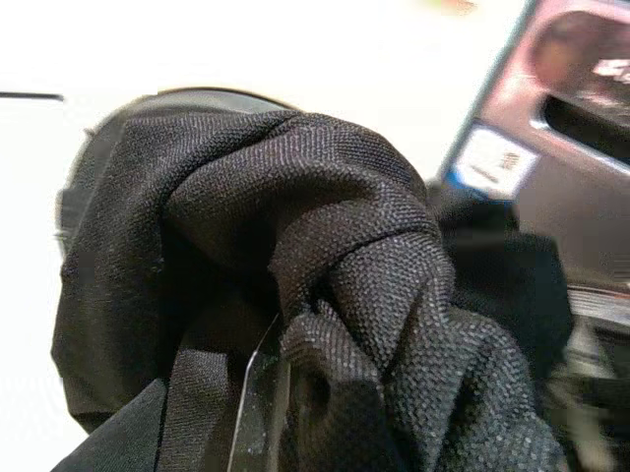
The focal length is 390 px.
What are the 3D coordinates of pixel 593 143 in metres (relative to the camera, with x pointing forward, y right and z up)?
(0.289, 0.213, 0.074)

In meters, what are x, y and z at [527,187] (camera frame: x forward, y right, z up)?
(0.331, 0.186, 0.045)

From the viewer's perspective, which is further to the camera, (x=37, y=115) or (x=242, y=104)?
(x=37, y=115)

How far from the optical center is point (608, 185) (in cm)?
28.7

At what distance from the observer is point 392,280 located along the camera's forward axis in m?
0.07

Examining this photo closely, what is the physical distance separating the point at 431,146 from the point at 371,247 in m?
0.33

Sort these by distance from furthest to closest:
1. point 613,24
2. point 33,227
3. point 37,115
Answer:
point 37,115, point 33,227, point 613,24

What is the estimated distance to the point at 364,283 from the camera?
0.234 feet

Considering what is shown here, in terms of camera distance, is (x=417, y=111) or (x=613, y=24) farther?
(x=417, y=111)

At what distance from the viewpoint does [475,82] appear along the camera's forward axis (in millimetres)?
331

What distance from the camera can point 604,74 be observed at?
0.907ft

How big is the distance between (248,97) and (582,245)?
0.30 metres

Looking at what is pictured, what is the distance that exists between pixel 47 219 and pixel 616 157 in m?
1.16

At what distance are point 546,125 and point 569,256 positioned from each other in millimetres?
110

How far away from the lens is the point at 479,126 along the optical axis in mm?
347

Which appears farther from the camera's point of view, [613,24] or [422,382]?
[613,24]

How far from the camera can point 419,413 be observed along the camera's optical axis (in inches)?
2.49

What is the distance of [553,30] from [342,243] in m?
0.33

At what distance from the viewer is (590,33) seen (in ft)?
0.92

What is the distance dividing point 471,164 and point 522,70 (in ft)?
0.29

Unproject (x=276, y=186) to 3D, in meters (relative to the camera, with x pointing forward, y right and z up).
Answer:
(0.082, -0.008, 0.011)

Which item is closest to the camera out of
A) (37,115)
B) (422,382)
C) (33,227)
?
(422,382)

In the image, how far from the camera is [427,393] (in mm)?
64
